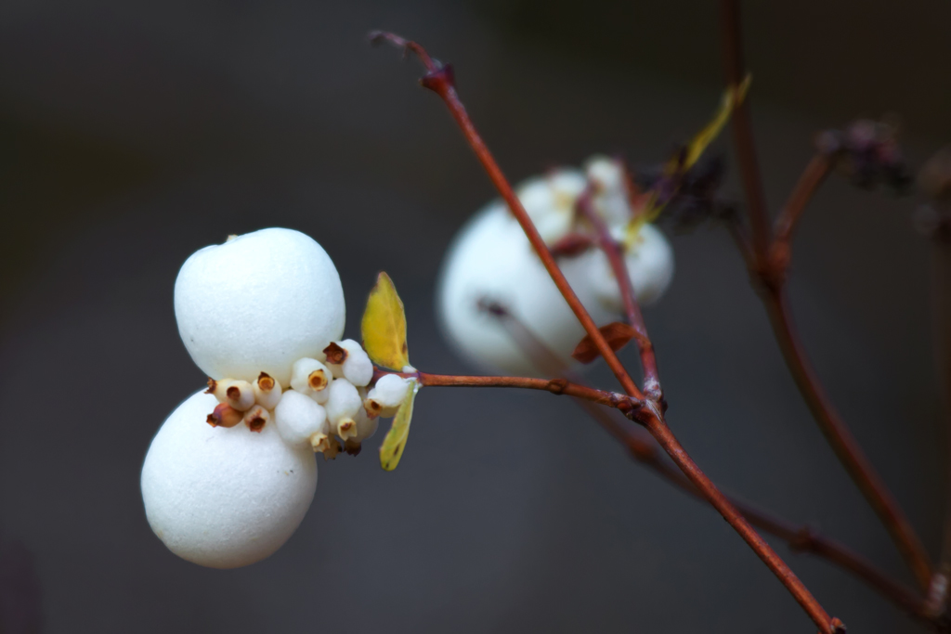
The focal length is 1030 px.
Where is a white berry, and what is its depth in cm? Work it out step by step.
Location: (224, 487)
Endpoints: (146, 459), (302, 516)
Apparent span = sqrt((302 - 146)^2 + (516 - 459)^2) = 166 px
True span: about 1.1 cm
Distance = focal length * true span / apparent span = 1030 * 1.1 / 166 = 6.8 cm
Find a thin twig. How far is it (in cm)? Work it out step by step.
Location: (678, 481)
Endpoints: (484, 306), (929, 622)
Apparent span = sqrt((929 - 484)^2 + (622 - 306)^2) = 546 px
True span: about 4.9 cm
Distance = focal length * true span / apparent span = 1030 * 4.9 / 546 = 9.2 cm
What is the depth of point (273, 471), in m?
0.067
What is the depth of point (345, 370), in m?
0.068
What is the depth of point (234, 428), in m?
0.068
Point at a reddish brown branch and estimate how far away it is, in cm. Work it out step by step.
Location: (516, 209)
Endpoints: (397, 35), (636, 397)
Apparent span = sqrt((636 - 397)^2 + (397 - 35)^2) = 434 px
True span: about 3.0 cm
Distance = focal length * true span / apparent span = 1030 * 3.0 / 434 = 7.1 cm
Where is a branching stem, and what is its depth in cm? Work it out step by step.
Location: (625, 292)
Endpoints: (587, 188), (661, 397)
Apparent span = sqrt((661 - 587)^2 + (397 - 188)^2) = 222 px
True span: about 1.8 cm
Distance = focal length * true span / apparent span = 1030 * 1.8 / 222 = 8.4 cm
